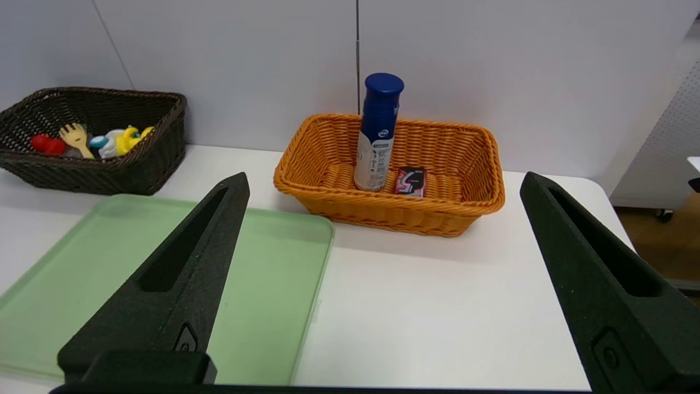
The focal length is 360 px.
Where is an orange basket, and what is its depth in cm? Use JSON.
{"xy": [453, 148], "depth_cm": 56.5}
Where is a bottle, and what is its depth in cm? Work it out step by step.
Pixel: (385, 83)
Endpoints: (360, 130), (393, 133)
Apparent size = √((393 − 360)² + (133 − 130)²) = 33 px
Real size ≈ 4.6 cm
Distance from the camera = focal length × real size / apparent size = 360 × 4.6 / 33 = 50.2 cm
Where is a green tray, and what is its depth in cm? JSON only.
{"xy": [50, 302], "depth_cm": 42.7}
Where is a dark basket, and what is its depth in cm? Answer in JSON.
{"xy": [103, 108], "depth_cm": 64.1}
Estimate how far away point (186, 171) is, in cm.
62.9
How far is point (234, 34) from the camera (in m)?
0.53
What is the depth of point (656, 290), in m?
0.08
